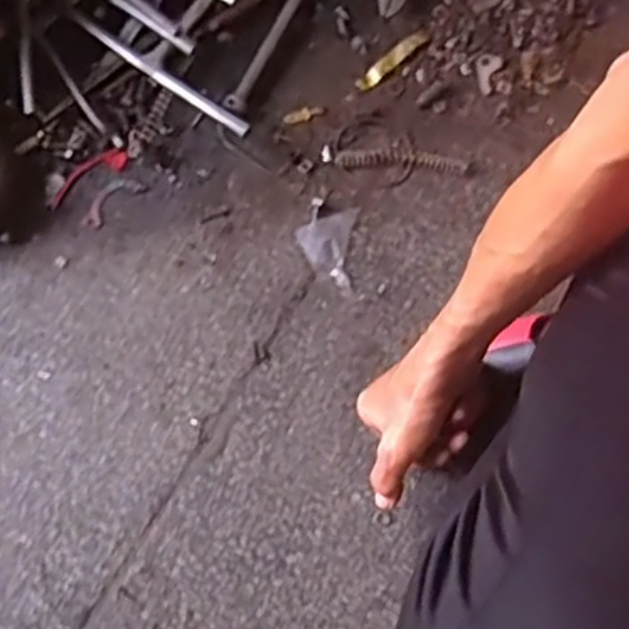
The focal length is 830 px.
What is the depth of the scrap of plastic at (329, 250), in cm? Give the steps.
Edges: (314, 199), (349, 290)
Actual size ≈ 7.6 cm
Size in pixels = √((349 - 314)² + (290 - 199)²) = 97 px
Distance from the camera = focal length · actual size / size in pixels = 830 · 7.6 / 97 = 65.0 cm
